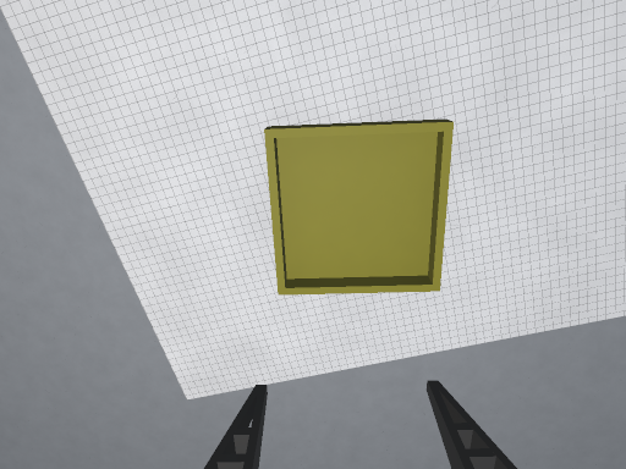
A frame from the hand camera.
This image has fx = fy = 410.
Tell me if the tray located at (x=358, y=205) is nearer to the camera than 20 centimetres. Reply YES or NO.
NO.
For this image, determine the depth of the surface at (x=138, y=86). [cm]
34.9 centimetres.
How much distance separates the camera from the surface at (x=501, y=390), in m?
1.445 metres.
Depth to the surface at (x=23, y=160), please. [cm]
118.7 centimetres.
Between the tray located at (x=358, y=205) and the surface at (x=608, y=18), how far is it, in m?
0.245 metres.
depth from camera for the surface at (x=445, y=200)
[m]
0.356 metres.
